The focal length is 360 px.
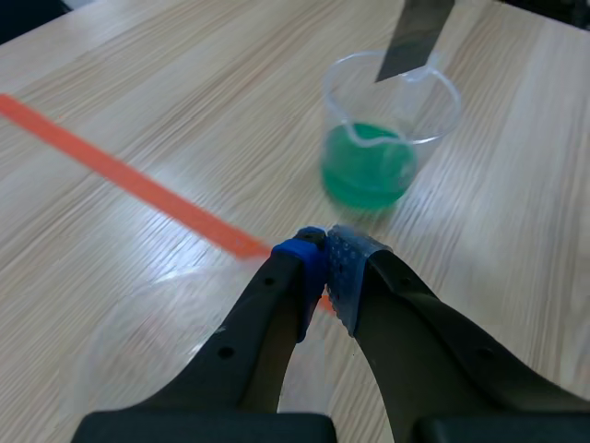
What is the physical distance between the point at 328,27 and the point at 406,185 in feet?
0.862

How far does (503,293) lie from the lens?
0.855ft

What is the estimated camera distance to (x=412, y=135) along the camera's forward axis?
0.964 feet

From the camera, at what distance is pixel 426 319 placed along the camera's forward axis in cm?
7.6

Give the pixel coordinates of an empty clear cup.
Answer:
[139, 351]

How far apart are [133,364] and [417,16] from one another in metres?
0.263

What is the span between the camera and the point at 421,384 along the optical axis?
0.077 m

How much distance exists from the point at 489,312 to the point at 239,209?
196mm

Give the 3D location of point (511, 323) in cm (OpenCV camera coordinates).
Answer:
(14.8, 6.6, 24.9)

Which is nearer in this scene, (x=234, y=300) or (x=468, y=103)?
(x=234, y=300)

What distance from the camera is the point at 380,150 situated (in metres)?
0.232

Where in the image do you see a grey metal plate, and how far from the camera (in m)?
(415, 31), 0.211 m

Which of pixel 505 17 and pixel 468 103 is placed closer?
pixel 468 103

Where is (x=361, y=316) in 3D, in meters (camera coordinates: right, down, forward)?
(0.019, 0.026, 0.106)

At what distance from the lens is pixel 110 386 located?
0.212 meters

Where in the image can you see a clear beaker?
[387, 129]

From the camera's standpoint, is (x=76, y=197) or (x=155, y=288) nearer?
(x=155, y=288)

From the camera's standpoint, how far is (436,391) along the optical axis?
0.072 meters

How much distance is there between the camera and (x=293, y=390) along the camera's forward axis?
0.217 meters

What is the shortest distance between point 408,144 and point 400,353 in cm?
16.9
